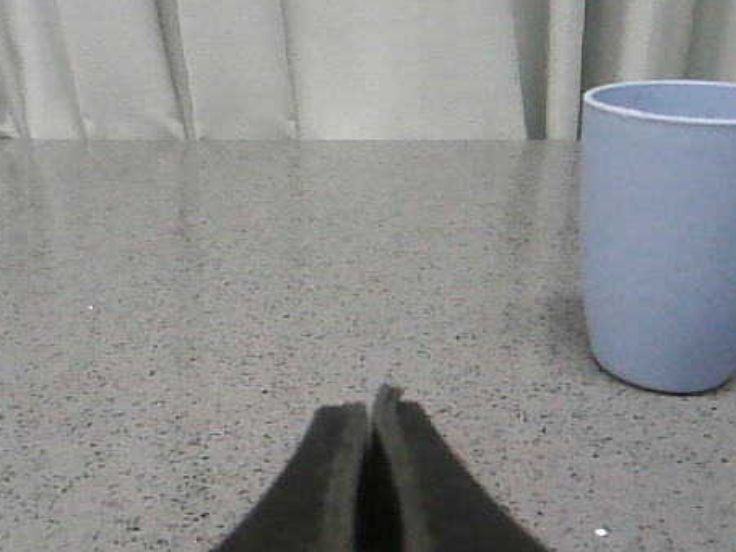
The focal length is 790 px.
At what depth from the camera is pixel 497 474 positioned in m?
0.256

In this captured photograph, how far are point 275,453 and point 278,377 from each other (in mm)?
51

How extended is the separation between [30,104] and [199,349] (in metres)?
0.449

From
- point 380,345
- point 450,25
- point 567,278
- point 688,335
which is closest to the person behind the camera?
point 688,335

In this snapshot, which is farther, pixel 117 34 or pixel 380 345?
pixel 117 34

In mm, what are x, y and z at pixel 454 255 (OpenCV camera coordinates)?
(47, -11, 434)

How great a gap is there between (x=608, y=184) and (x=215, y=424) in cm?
16.2

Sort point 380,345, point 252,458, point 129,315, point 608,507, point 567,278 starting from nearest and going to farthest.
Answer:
point 608,507 → point 252,458 → point 380,345 → point 129,315 → point 567,278

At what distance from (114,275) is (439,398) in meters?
0.199

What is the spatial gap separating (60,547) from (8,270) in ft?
0.759

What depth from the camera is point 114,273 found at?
41.3cm

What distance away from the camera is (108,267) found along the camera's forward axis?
423 mm

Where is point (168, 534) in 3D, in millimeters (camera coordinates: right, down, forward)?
(-58, 75, 232)

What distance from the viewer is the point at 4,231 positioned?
1.562 feet

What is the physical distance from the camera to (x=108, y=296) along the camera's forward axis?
1.270 feet

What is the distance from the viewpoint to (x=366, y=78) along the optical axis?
0.668 metres

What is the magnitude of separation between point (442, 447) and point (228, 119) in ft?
1.993

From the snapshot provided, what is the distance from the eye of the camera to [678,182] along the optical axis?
0.258m

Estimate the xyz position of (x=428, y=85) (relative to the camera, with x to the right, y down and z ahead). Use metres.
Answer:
(0.050, -0.159, 0.664)

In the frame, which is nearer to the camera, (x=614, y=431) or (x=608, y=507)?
(x=608, y=507)

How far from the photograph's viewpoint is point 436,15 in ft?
2.096

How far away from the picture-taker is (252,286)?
39.6cm
